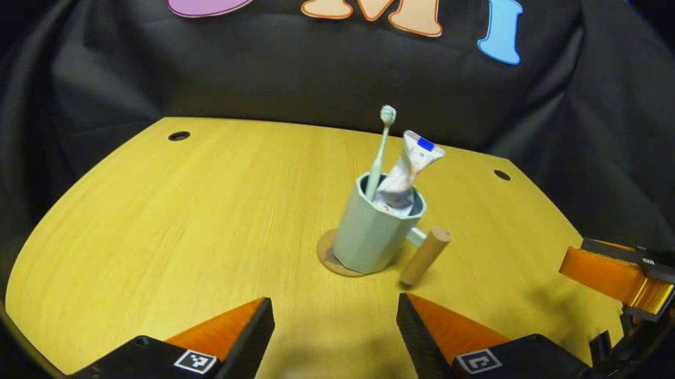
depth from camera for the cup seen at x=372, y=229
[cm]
~20.5cm

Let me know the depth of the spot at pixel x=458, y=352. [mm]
~71mm

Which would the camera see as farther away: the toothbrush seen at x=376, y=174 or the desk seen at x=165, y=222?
The desk

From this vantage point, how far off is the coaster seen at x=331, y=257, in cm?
~25.4cm

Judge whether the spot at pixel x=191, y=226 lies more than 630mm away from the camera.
Nope

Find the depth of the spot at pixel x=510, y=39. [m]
~0.425m

